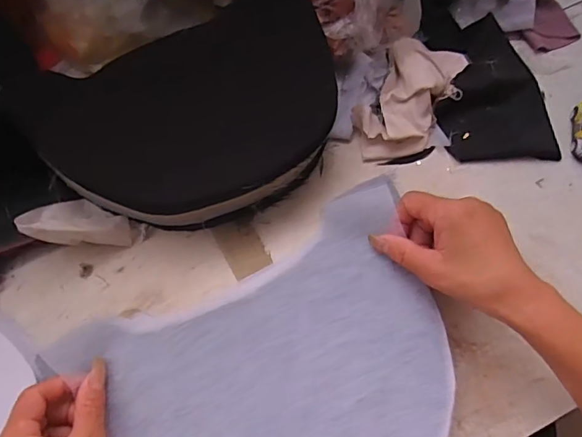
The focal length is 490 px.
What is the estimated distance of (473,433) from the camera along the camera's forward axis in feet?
1.186

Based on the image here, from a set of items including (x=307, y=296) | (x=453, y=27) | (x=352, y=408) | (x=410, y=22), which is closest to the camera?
(x=352, y=408)

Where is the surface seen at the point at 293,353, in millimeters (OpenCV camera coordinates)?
(2, 97, 349)

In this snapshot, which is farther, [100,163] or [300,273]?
[100,163]

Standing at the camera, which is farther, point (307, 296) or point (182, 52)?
point (182, 52)

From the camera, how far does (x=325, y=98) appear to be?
0.435 metres

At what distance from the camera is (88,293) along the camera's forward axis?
0.429 meters

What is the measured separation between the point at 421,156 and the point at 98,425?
1.157 feet

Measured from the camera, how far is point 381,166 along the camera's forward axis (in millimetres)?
466

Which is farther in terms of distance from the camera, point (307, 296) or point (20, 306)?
point (20, 306)

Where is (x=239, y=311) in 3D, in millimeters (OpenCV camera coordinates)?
(-39, 70, 364)

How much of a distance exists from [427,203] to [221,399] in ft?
0.663

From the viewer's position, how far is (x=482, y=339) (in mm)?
393

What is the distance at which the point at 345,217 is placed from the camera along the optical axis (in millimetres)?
390

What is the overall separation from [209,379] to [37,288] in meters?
0.196

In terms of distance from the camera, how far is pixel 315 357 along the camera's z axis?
34.7cm

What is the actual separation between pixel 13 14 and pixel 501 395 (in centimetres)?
62.4

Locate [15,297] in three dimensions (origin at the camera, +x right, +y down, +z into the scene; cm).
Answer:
(-24.1, 6.9, 43.1)

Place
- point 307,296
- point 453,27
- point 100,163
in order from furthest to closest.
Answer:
1. point 453,27
2. point 100,163
3. point 307,296

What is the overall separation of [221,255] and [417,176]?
19.7cm

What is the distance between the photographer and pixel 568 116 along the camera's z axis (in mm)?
473

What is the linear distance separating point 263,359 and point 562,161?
33.6 cm

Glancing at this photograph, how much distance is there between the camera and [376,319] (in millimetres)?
358
